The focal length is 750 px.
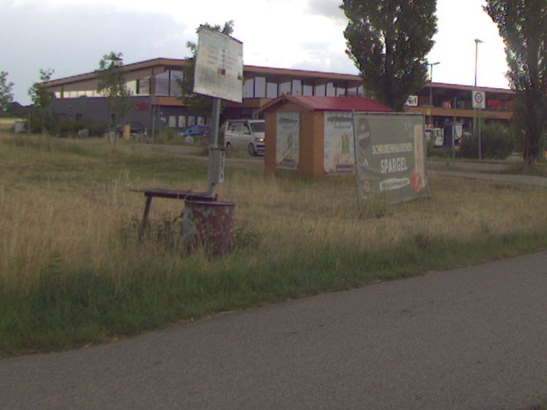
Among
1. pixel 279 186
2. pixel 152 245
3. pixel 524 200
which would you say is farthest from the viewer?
pixel 279 186

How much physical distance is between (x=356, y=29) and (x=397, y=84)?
2.86 m

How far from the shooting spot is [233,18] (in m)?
40.6

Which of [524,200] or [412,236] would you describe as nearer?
[412,236]

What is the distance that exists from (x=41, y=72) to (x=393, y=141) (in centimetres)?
5452

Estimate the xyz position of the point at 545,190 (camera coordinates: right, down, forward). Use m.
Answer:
(6.06, -0.30, 16.37)

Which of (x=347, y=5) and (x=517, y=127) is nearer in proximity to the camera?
(x=517, y=127)

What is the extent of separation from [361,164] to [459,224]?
3.10 meters

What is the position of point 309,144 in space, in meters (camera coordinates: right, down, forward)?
(1.07, -1.70, 21.81)

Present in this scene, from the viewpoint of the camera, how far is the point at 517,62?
23461mm

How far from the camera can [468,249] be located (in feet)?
28.7

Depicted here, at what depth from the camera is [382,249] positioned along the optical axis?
27.0 ft

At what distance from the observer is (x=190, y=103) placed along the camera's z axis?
41.8 metres

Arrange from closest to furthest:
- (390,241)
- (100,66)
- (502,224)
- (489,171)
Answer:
1. (390,241)
2. (502,224)
3. (489,171)
4. (100,66)

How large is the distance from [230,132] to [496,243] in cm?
3537

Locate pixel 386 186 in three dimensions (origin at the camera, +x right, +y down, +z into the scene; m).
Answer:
(2.17, -0.34, 14.25)

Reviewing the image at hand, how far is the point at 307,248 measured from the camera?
8.46 meters

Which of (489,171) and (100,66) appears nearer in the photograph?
(489,171)

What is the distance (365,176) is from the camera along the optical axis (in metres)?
13.9

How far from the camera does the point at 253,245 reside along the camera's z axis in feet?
28.1

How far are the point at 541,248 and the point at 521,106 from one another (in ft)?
52.7

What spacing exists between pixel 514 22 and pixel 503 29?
21.4 inches

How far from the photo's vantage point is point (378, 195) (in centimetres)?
1384
